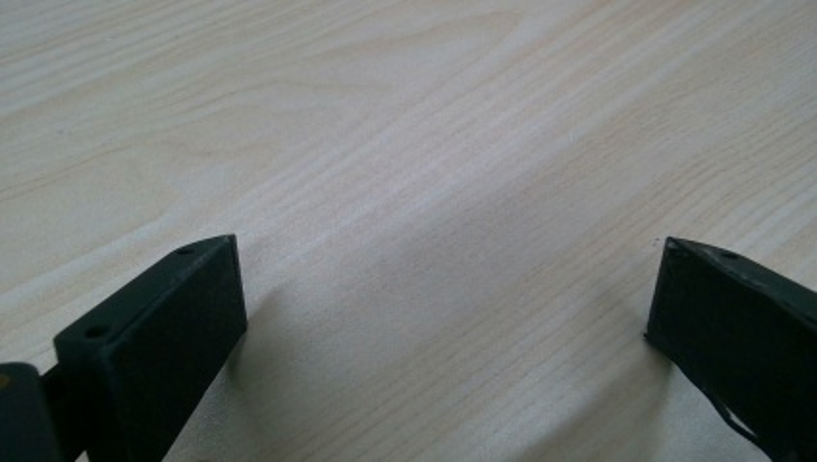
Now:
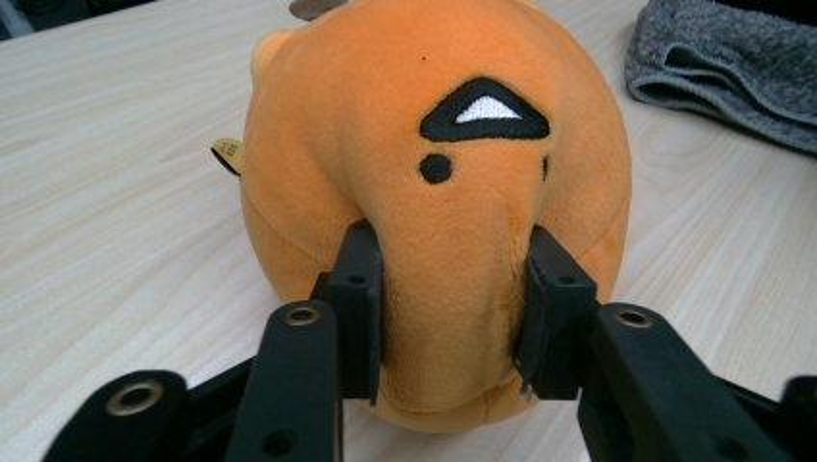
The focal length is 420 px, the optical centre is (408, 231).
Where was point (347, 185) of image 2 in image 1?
out of view
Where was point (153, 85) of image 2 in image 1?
out of view
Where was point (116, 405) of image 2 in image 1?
on the gripper
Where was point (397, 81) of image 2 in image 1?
out of view
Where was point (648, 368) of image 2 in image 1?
on the gripper
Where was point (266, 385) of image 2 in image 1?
on the gripper
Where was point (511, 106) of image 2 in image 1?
out of view
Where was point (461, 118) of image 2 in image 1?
out of view
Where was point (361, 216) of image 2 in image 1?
out of view
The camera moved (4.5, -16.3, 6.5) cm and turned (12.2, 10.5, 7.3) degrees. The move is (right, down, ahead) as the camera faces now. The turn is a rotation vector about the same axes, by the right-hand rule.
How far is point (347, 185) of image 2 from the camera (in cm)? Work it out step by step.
In image 1: out of view, so can't triangulate
Depth ≈ 9.2 cm
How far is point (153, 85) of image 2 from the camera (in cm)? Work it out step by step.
In image 1: out of view, so can't triangulate
Depth ≈ 25.0 cm
